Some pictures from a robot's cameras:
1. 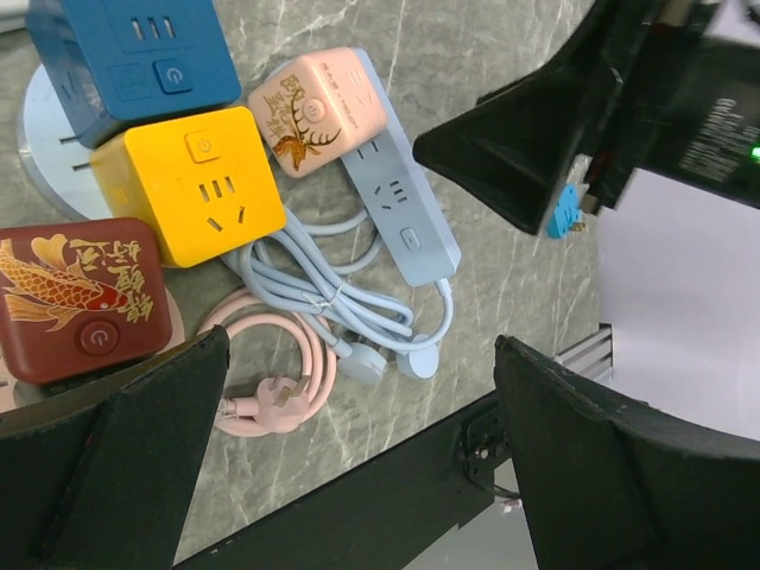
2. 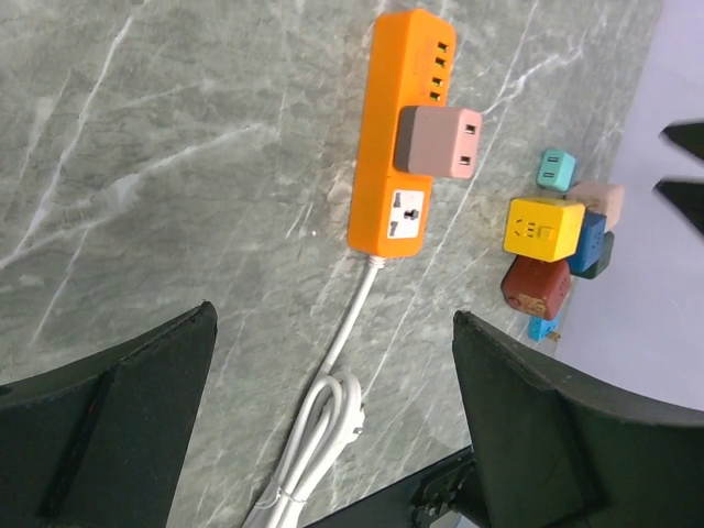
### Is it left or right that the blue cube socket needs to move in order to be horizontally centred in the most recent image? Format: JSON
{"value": "left"}

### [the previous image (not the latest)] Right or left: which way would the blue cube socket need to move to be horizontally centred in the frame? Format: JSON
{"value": "right"}

